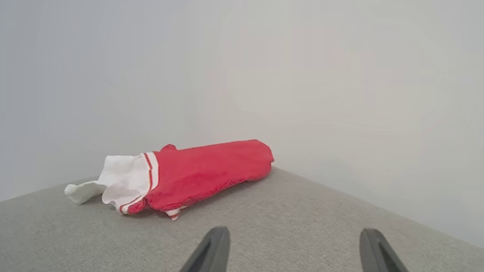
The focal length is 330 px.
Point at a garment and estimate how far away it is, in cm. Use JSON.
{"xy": [165, 179], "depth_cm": 40.5}
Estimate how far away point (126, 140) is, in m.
1.03
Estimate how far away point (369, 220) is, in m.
0.42
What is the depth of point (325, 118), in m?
0.69
